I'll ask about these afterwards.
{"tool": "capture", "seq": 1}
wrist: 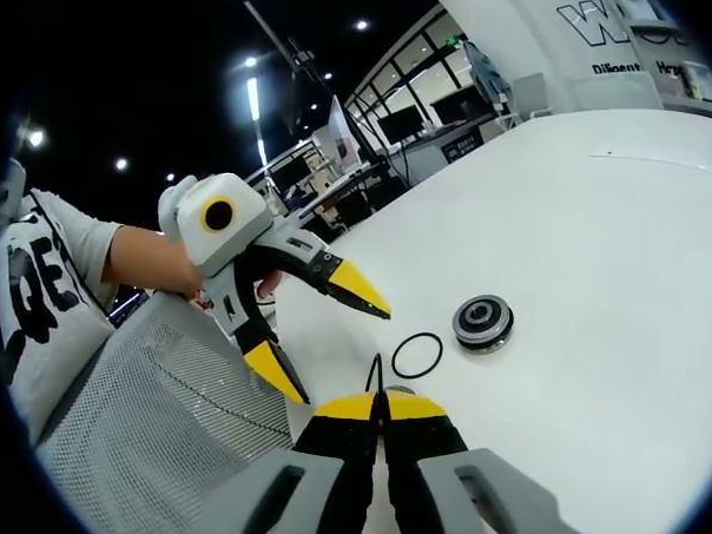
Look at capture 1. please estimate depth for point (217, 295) About 7.0 in.
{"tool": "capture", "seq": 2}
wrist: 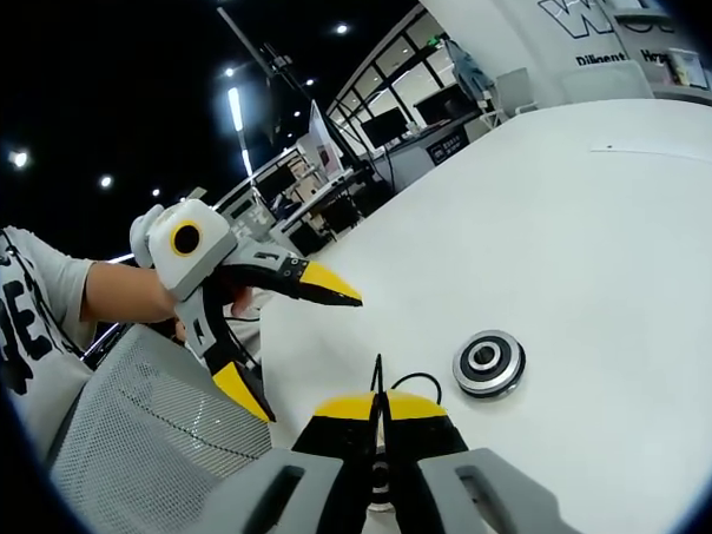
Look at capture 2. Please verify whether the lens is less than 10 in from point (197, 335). Yes
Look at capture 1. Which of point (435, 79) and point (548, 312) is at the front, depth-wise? Closer: point (548, 312)
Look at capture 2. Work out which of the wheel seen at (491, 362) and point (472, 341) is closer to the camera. Pretty sure it's the wheel seen at (491, 362).
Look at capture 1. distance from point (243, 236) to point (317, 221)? About 153.8 in.
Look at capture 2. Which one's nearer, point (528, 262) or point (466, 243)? Pretty sure it's point (528, 262).
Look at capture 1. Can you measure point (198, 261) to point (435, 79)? approx 168.1 in
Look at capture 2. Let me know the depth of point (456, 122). I'd estimate 71.2 in.
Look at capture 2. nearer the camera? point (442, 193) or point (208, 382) That would be point (208, 382).
